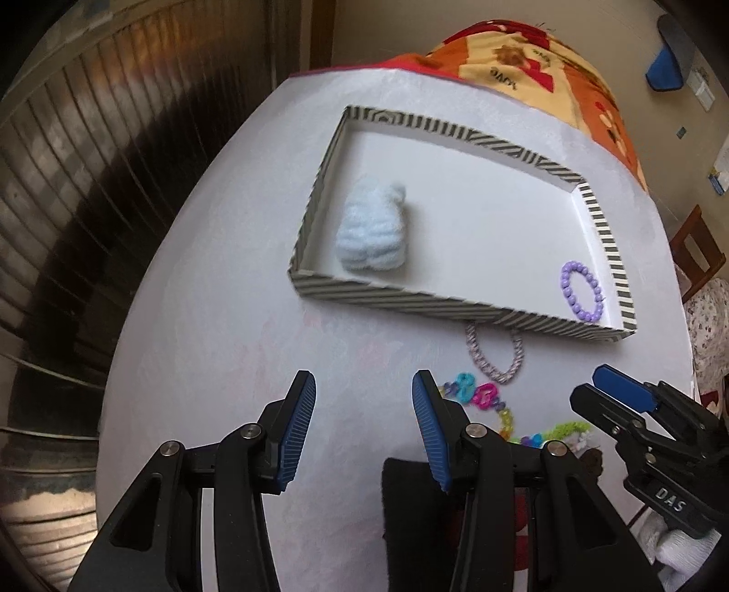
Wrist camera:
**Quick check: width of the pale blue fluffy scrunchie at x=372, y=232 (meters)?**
Around 0.049 meters

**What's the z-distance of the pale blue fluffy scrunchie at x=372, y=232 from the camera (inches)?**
Around 7.7 inches

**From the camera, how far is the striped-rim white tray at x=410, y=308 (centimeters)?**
Around 19.8 centimeters

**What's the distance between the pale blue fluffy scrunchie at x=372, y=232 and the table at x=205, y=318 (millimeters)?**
Around 139 millimeters

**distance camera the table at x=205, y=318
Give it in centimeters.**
Around 18.4 centimeters

